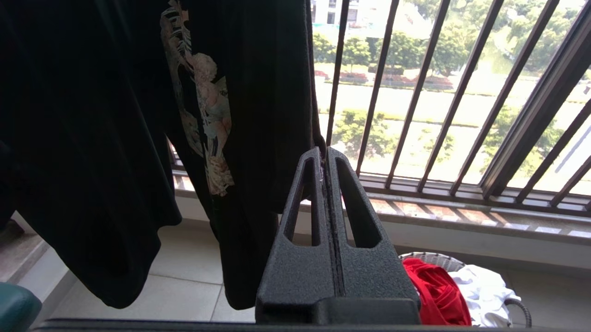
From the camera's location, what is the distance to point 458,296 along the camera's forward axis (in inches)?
30.96

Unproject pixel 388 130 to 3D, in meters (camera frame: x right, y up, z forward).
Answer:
(0.327, 0.135, 1.065)

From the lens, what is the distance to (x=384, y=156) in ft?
3.758

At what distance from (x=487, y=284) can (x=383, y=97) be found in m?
0.635

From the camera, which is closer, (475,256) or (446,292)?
(446,292)

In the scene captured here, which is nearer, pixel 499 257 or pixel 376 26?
pixel 376 26

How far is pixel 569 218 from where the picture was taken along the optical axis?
1.134m

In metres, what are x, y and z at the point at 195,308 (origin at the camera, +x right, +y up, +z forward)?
(-0.393, -0.544, 1.153)

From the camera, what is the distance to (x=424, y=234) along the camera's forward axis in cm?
119.2

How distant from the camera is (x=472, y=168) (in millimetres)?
1144

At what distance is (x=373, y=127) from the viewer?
1063 mm

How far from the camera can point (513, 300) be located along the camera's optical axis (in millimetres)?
806

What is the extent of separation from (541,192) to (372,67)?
0.855 metres

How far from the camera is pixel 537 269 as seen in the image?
1.245m

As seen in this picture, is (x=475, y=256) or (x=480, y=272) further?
(x=475, y=256)

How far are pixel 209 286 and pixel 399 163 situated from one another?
897 millimetres

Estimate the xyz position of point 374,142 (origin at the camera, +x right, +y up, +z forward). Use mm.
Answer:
(287, 96, 1107)

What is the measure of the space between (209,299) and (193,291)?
0.074 metres

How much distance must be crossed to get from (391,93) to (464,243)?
27.32 inches

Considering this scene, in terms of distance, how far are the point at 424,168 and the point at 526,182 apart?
37.8 cm

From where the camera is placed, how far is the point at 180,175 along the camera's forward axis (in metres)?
1.244
